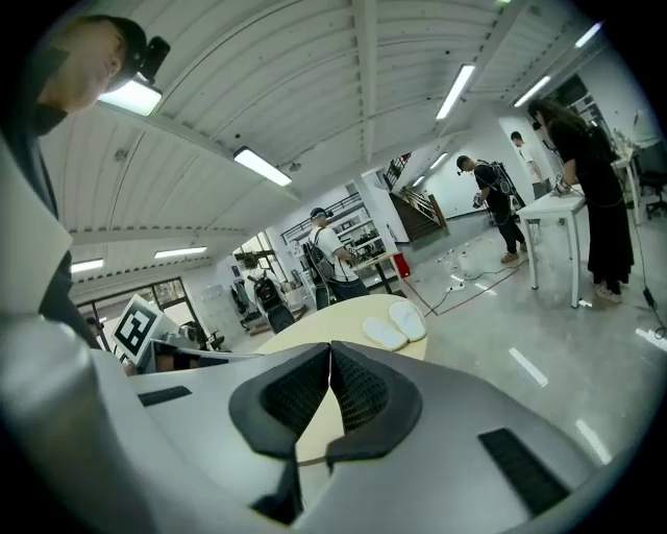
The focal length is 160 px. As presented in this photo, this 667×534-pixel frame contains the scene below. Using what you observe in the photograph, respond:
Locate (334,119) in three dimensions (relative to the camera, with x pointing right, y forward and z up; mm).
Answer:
(93, 1971, 2255)

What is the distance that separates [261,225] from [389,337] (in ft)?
15.79

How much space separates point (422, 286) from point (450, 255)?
1325mm

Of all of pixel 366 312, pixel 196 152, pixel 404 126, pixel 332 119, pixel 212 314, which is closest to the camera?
pixel 366 312

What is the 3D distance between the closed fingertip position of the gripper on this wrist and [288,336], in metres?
1.02

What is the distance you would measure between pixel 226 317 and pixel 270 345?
458.3 cm

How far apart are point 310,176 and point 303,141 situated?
4.093 feet

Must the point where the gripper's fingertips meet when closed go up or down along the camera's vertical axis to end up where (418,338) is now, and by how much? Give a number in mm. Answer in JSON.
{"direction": "down", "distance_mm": 185}

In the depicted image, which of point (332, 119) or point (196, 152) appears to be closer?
point (196, 152)

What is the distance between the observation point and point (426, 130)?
292.9 centimetres

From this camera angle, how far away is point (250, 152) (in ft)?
5.05

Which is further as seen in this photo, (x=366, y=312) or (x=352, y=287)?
(x=352, y=287)

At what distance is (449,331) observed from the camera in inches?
50.96

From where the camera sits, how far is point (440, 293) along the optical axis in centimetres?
198.3

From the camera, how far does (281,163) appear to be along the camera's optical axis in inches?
99.35

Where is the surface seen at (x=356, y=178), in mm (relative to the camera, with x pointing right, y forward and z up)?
(728, 3680, 2130)

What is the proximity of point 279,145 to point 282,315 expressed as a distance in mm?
2561

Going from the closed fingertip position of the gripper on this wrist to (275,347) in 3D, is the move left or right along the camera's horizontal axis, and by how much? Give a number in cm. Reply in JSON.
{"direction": "left", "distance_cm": 32.0}

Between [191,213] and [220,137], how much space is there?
68.59 inches

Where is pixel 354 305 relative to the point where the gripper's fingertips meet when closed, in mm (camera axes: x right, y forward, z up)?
(183, 904, -222)

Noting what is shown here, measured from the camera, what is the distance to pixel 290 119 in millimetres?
1674

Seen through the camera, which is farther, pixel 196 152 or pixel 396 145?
pixel 396 145

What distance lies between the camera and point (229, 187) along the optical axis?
7.955 ft

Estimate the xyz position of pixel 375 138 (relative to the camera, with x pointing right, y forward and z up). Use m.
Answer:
(1.028, 2.816, 2.701)

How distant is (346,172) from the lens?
12.151 feet

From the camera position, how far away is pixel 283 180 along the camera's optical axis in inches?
98.41

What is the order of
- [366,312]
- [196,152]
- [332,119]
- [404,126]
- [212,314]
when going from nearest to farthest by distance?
[366,312], [196,152], [332,119], [404,126], [212,314]
